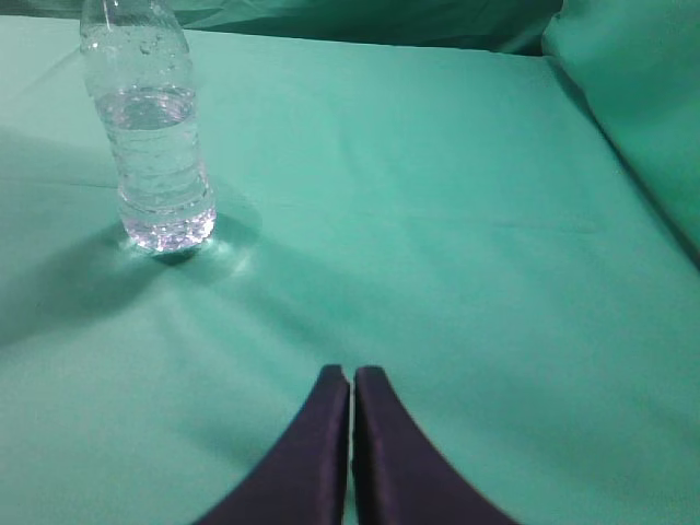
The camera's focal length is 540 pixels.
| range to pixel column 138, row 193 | 32.5 centimeters |
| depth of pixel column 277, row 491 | 7.1 centimeters |
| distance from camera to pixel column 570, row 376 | 29.2 centimeters |
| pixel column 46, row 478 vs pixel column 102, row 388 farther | pixel column 102, row 388 |
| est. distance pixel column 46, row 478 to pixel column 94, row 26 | 21.7 centimeters |
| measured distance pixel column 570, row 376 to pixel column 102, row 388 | 24.7 centimeters |
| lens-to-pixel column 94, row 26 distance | 27.2 centimeters |
